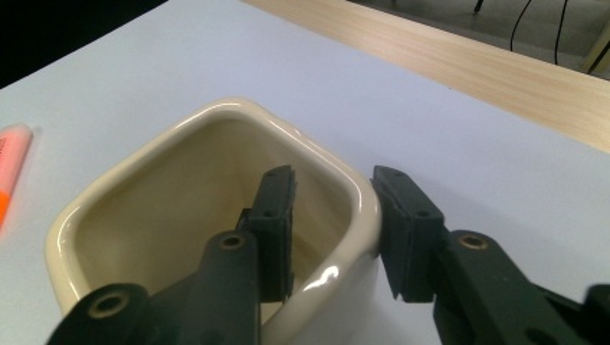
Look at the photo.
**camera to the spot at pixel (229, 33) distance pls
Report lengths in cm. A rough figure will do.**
35 cm

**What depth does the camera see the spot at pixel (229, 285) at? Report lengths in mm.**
58 mm

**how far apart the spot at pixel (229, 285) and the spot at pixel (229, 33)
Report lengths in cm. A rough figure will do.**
35 cm

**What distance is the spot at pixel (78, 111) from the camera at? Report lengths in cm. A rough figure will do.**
31 cm

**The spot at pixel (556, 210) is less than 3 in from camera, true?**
no

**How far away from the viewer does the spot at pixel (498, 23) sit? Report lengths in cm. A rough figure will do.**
137 cm

